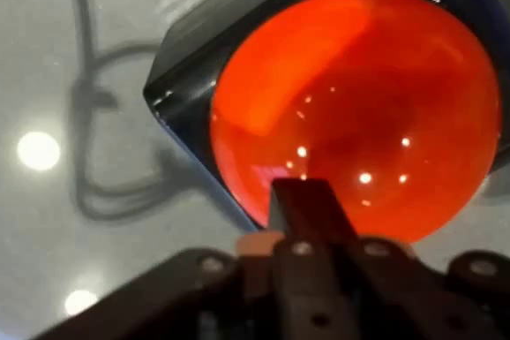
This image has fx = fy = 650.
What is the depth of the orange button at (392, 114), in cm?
19.3
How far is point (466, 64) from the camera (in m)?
0.186
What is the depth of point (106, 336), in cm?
9.9
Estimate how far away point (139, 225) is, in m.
0.338
